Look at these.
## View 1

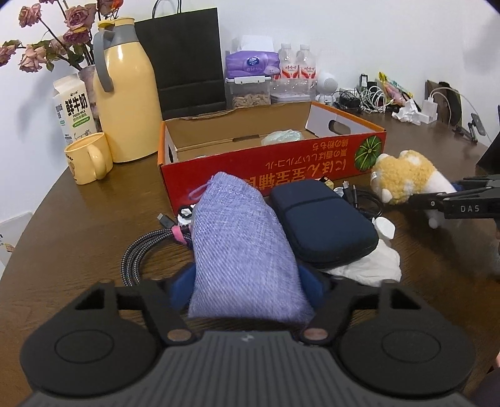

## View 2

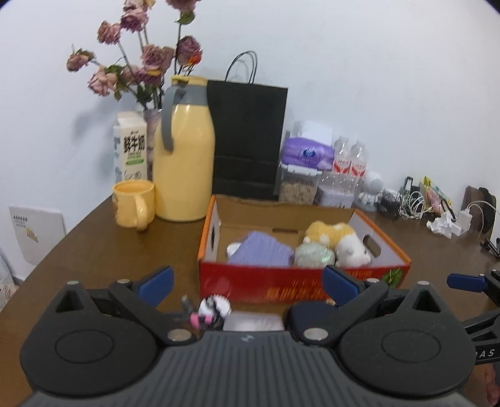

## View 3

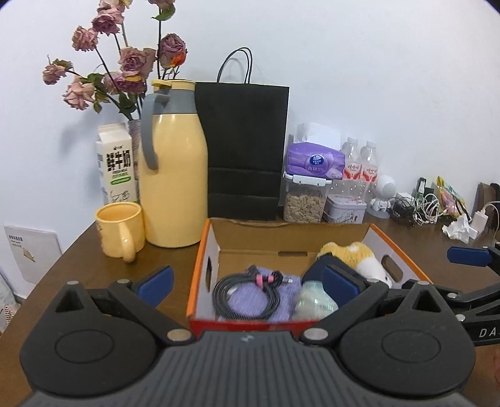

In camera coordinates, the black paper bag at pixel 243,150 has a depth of 21 inches.
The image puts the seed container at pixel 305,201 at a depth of 22 inches.
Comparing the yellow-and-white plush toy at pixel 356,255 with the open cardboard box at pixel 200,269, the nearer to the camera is the open cardboard box.
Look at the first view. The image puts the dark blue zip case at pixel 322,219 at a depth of 7 inches.
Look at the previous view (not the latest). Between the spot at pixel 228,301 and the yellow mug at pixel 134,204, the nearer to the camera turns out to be the spot at pixel 228,301.
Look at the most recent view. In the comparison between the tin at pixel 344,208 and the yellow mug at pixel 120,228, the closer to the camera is the yellow mug.
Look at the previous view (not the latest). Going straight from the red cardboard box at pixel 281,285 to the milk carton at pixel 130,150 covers 18 inches.
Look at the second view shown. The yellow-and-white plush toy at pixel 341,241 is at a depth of 16 inches.
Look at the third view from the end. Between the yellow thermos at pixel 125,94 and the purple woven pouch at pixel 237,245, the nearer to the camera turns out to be the purple woven pouch.
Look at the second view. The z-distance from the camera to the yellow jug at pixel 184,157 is 18 inches.
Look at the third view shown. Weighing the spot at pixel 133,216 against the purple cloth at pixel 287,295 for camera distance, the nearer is the purple cloth at pixel 287,295.
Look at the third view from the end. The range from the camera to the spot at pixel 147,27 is 16 inches.
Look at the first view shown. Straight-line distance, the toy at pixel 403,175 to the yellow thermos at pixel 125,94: 19 inches.
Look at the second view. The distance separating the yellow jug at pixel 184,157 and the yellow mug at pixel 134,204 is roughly 5 inches.
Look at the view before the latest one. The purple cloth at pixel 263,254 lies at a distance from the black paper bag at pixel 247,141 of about 13 inches.
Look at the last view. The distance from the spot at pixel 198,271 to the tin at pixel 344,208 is 17 inches.
